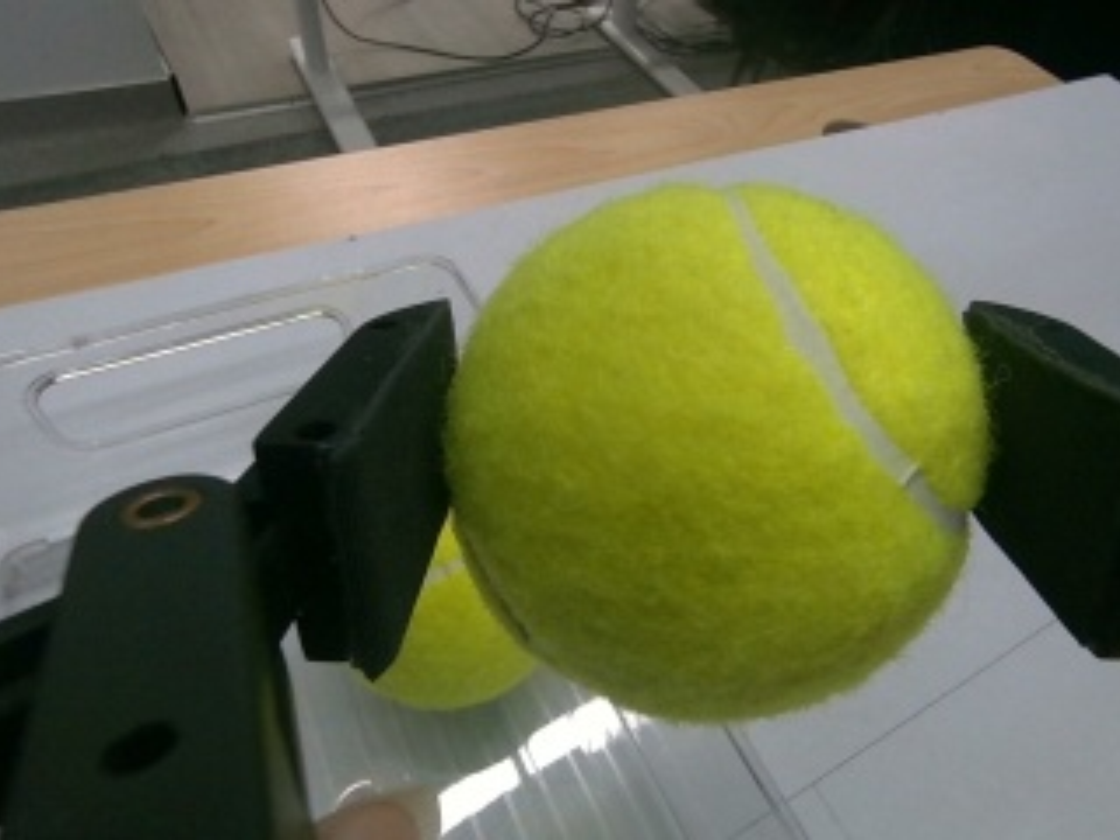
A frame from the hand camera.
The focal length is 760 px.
Q: I'm wondering whether the yellow-green tennis ball seen at (x=715, y=414) is less wide than 3 centimetres. (Y/N)
A: N.
Q: Estimate the distance between the camera and the yellow-green tennis ball seen at (x=715, y=414).
A: Along the camera's viewing axis, the yellow-green tennis ball seen at (x=715, y=414) is 7.8 centimetres out.
